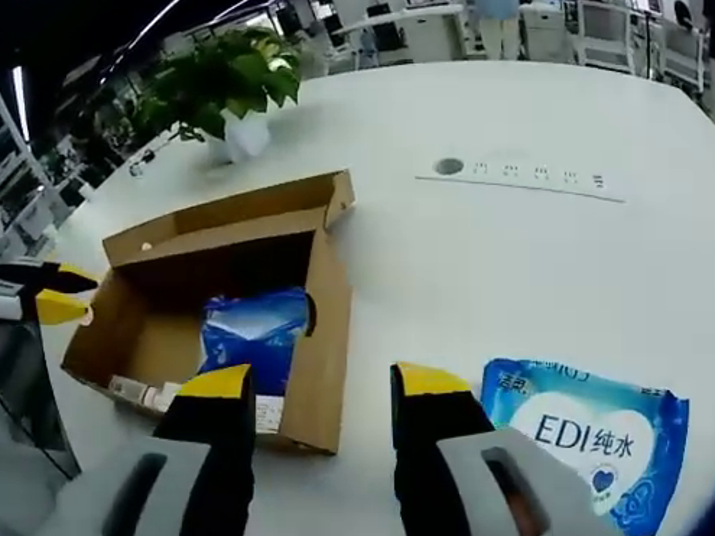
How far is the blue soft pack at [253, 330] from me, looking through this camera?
8.6 inches

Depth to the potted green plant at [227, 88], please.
18.2 inches

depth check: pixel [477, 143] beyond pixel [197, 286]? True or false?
true

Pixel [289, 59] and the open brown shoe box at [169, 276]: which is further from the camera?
pixel [289, 59]

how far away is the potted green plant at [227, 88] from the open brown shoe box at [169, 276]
15.3 inches

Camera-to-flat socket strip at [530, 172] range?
13.1 inches

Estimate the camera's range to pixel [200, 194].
22.0 inches

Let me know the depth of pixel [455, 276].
10.9 inches

